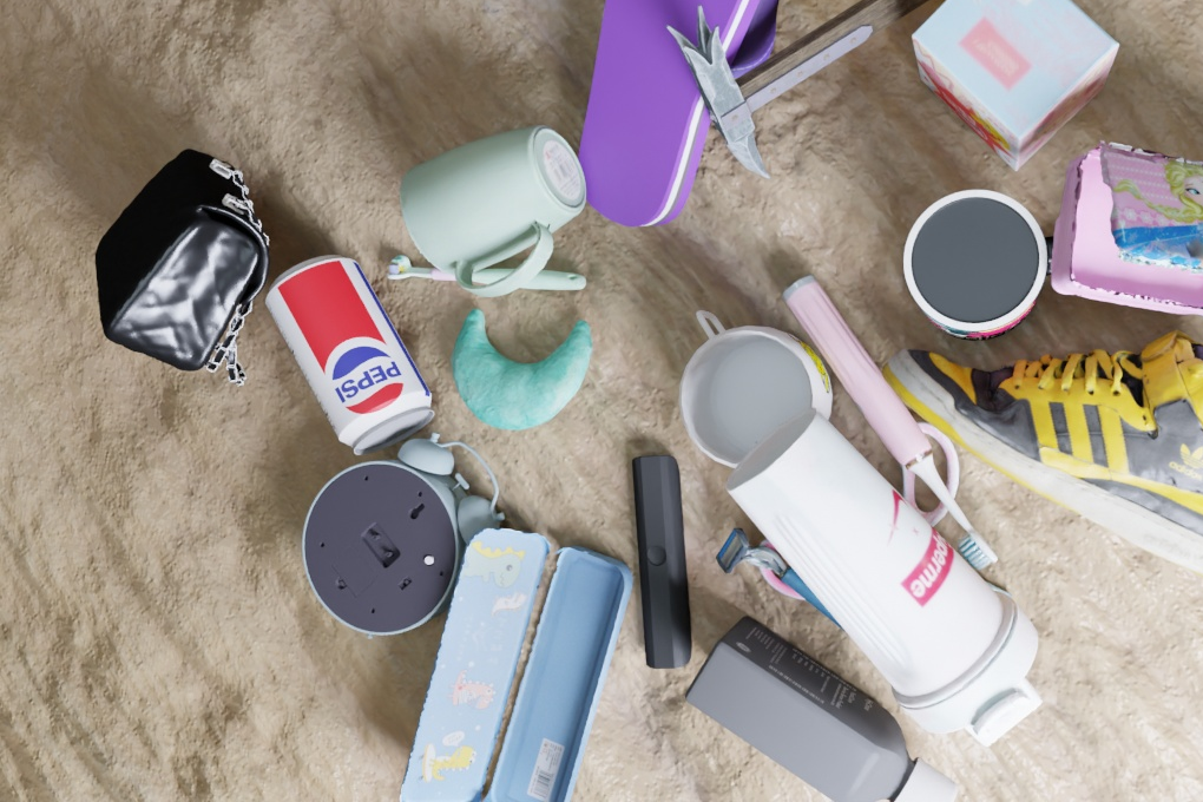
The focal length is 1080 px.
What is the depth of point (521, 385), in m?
0.755
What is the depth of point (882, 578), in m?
0.598
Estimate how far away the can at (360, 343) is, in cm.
77.7
